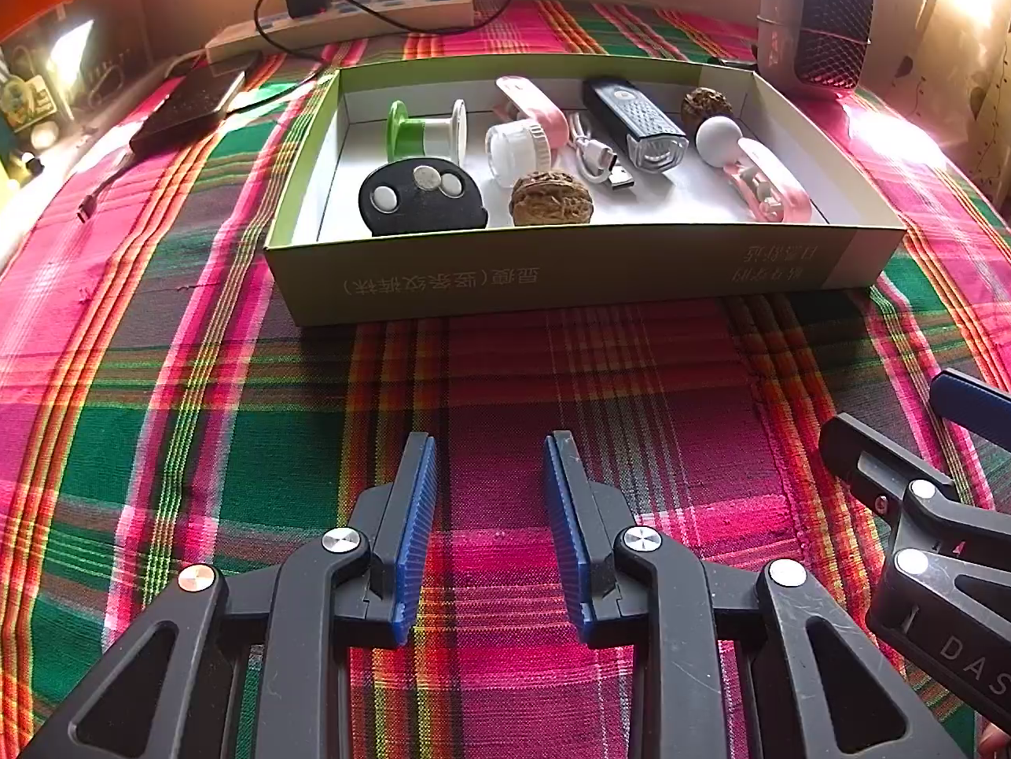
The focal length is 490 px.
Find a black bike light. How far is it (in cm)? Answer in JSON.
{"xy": [634, 125], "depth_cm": 20.0}
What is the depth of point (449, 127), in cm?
18.9
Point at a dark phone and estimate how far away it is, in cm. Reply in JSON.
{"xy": [189, 109], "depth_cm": 26.4}
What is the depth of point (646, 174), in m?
0.212
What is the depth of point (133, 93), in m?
0.370
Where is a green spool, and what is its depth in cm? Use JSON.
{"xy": [420, 133], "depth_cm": 19.1}
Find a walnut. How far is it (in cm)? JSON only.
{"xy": [552, 200], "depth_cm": 16.3}
